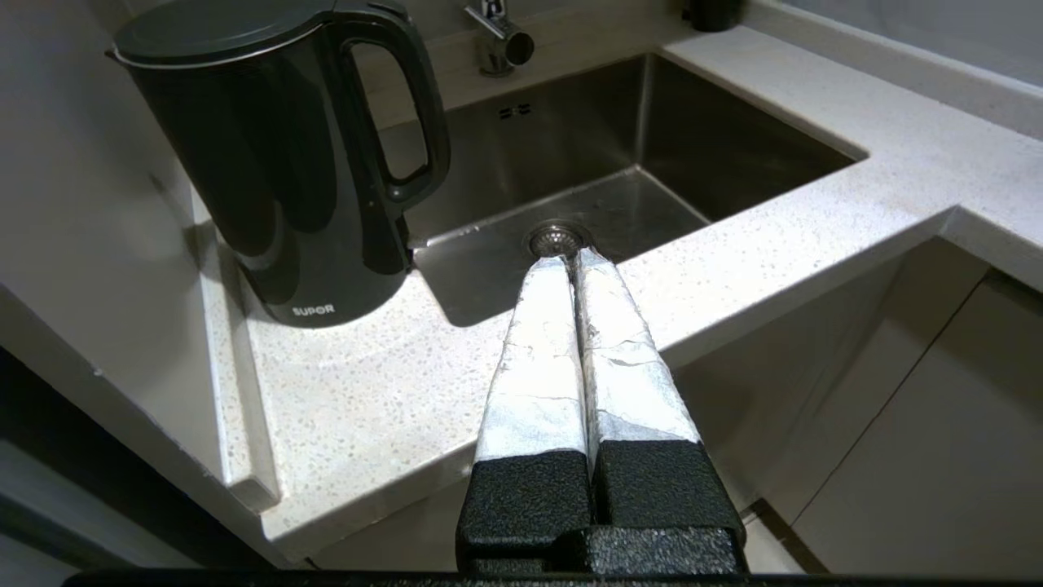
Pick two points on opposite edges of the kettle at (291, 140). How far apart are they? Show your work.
Real span ≈ 18.6 cm
Opposite edges: (200, 196), (427, 58)
Apparent span = sqrt((427 - 200)^2 + (196 - 58)^2) = 266 px
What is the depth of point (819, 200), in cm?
52.0
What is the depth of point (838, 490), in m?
0.845
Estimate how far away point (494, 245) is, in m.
0.846
